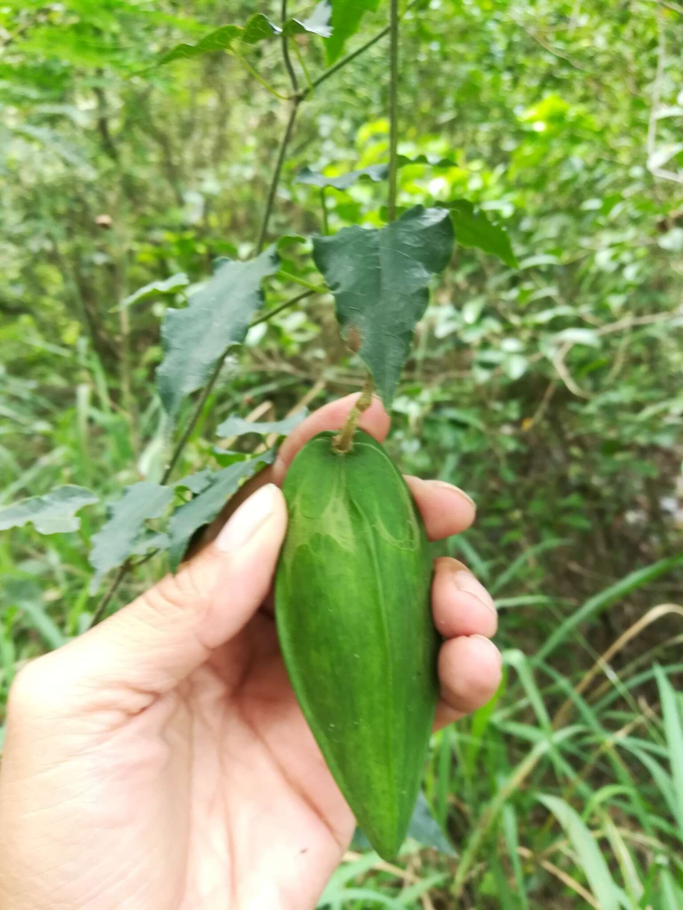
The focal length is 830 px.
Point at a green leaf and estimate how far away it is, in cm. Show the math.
Location: (384, 284)
Endpoints: (386, 406), (410, 209)
Apparent size = sqrt((410 - 386)^2 + (406 - 209)^2) = 198 px
Physical size ≈ 4.8 cm
Distance from the camera = focal length * physical size / apparent size = 830 * 4.8 / 198 = 20.1 cm
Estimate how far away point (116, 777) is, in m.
0.266
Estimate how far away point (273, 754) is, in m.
0.330
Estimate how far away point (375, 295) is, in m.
0.198
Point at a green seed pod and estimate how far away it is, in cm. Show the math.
Location: (359, 627)
Endpoints: (333, 434), (388, 856)
Apparent size = sqrt((388 - 333)^2 + (856 - 434)^2) = 426 px
Physical size ≈ 12.2 cm
Distance from the camera = focal length * physical size / apparent size = 830 * 12.2 / 426 = 23.8 cm
